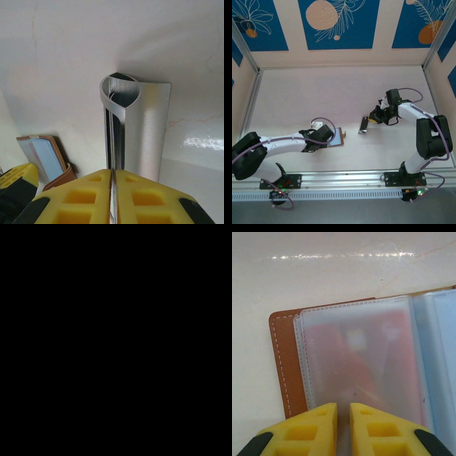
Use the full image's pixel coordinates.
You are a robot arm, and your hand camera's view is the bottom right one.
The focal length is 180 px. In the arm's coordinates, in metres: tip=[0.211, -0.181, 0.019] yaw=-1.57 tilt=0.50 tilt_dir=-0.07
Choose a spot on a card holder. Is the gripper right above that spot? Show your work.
Card holder: pixel (286, 372)
Spot straight below the gripper: (343, 411)
Error right in the picture ≈ -0.029 m
Error up in the picture ≈ 0.021 m
Picture right, in the arm's axes = (cos(yaw), sin(yaw)) = (cos(-1.57), sin(-1.57)) = (0.001, -1.000)
Picture up, in the arm's axes = (-sin(yaw), cos(yaw)) = (1.000, 0.001)
Move = error right × picture right + error up × picture up = -0.029 × (0.001, -1.000) + 0.021 × (1.000, 0.001) = (0.021, 0.029) m
Target = tip + move = (0.211, -0.181) + (0.021, 0.029) = (0.232, -0.152) m
Length of the move = √(0.021² + 0.029²) = 0.036 m
Lined up (within 0.02 m)? 0.036 ≥ 0.02, so no
